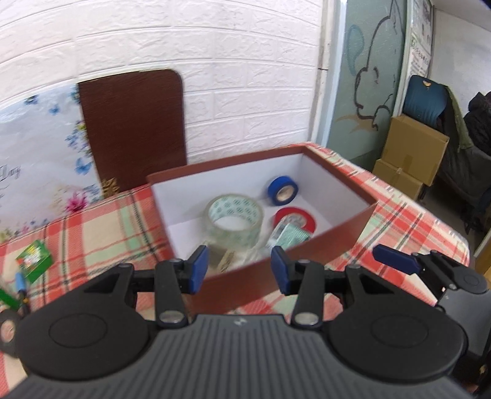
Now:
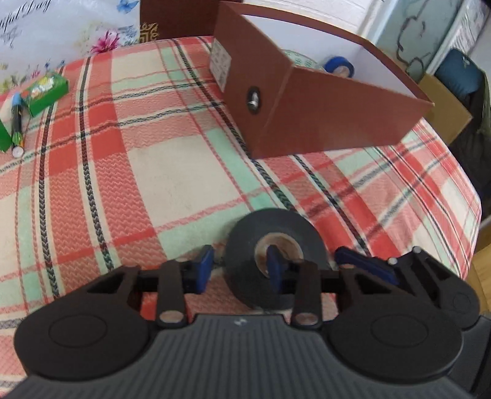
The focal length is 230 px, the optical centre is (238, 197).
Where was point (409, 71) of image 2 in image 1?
[376, 122]
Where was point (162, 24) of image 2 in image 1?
[119, 178]
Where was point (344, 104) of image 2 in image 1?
[254, 277]
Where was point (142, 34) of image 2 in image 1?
[104, 190]
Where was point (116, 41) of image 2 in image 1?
[84, 200]
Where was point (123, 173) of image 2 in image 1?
hidden
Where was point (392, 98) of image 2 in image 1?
[311, 243]
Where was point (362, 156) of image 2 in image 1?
hidden
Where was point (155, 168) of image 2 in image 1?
hidden
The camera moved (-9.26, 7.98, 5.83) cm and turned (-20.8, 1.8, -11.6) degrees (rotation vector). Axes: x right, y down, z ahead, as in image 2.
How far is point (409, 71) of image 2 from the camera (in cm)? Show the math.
In image 1: (376, 122)
Lens distortion: too large to triangulate
Estimated depth ≈ 86.9 cm
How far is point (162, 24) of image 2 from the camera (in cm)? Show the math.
In image 1: (119, 178)
Lens distortion: too large to triangulate
Estimated depth ≈ 31.1 cm
